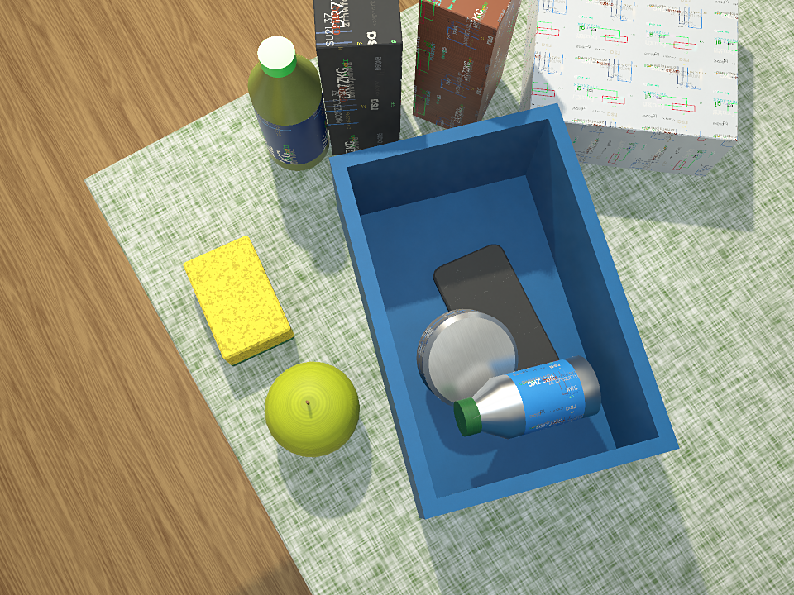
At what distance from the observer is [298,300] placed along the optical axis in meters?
0.752

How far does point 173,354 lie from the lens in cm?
147.2

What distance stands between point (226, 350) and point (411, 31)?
1.267 ft

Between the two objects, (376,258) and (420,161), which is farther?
(376,258)

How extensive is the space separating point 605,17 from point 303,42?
3.336 ft

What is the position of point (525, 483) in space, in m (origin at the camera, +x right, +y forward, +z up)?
(0.096, 0.593, -0.139)

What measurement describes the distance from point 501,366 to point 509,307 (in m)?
0.077

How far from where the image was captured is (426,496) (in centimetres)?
59.0

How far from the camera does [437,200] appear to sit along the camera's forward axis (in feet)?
2.548

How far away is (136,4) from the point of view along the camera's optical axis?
1664mm

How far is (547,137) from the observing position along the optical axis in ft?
2.249

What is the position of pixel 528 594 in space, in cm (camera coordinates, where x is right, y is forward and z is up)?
(11.4, 68.6, -25.7)

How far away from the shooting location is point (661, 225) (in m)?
0.775

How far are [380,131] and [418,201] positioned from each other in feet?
0.252

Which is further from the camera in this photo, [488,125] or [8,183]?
[8,183]

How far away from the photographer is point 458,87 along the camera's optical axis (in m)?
0.716

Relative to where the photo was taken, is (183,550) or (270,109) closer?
(270,109)
